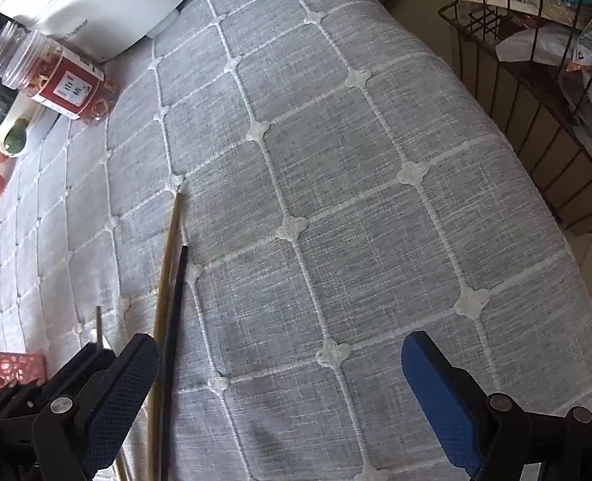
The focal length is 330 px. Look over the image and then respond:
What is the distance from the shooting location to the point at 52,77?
0.20 metres

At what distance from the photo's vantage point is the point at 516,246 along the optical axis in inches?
5.05

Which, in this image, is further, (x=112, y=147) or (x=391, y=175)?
(x=112, y=147)

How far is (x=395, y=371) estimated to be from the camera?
0.14m

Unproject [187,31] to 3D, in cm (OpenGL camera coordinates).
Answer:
(-9.8, 19.5, -24.7)

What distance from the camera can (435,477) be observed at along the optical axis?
117mm

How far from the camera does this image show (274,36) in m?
0.21

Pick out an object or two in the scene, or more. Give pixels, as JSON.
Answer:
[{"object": "black wire rack", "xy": [587, 47]}]

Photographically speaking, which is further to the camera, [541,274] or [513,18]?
[513,18]

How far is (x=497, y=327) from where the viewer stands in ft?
0.41

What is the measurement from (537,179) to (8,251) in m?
0.69

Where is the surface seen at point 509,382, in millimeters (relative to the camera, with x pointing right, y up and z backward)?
(97, -63, -115)

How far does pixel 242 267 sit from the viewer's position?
0.18m

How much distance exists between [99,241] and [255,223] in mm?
149

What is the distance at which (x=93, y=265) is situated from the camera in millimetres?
236

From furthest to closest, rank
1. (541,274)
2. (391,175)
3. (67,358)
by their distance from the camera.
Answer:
(67,358) → (391,175) → (541,274)

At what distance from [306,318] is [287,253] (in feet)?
0.12

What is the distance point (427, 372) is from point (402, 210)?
0.09 meters
